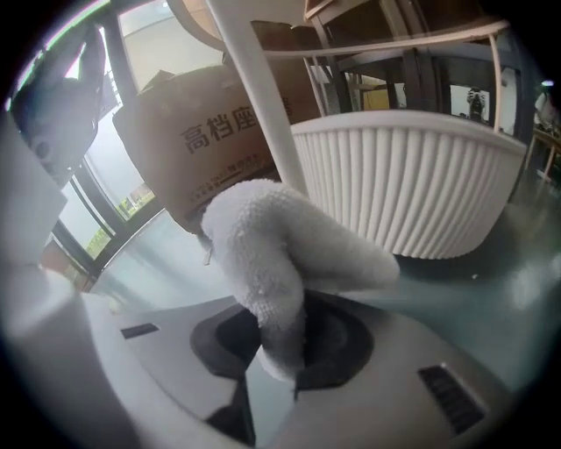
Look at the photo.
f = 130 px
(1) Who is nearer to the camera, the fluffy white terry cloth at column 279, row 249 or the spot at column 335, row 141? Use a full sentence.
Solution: For the fluffy white terry cloth at column 279, row 249 versus the spot at column 335, row 141, closer to the camera is the fluffy white terry cloth at column 279, row 249.
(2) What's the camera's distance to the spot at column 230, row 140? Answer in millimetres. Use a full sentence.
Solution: The z-distance from the camera to the spot at column 230, row 140 is 359 mm.
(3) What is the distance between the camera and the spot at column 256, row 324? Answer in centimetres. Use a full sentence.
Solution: From where the picture was taken, the spot at column 256, row 324 is about 6.9 cm away.
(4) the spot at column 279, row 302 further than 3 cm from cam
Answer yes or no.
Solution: Yes
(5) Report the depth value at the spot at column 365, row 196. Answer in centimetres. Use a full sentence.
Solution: The z-distance from the camera to the spot at column 365, row 196 is 11.9 cm.
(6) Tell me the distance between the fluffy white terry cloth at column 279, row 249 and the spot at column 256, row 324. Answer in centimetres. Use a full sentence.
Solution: The estimated distance from the spot at column 256, row 324 to the fluffy white terry cloth at column 279, row 249 is 5.1 cm.
